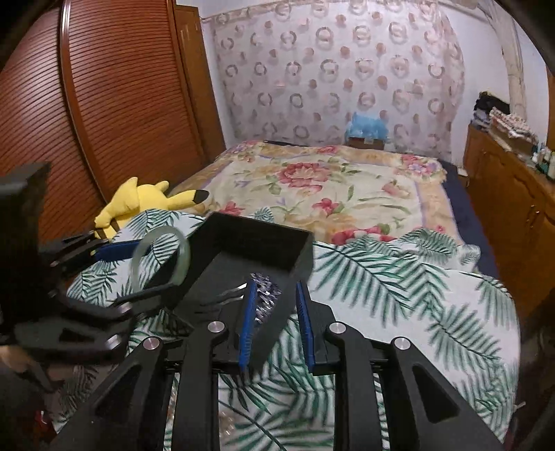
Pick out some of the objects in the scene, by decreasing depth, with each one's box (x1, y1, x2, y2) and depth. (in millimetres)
blue plastic bag: [345, 112, 388, 141], 1596 mm
floral bed: [173, 142, 460, 245], 849 mm
yellow plush toy: [95, 177, 208, 239], 590 mm
black storage box: [147, 212, 314, 370], 275 mm

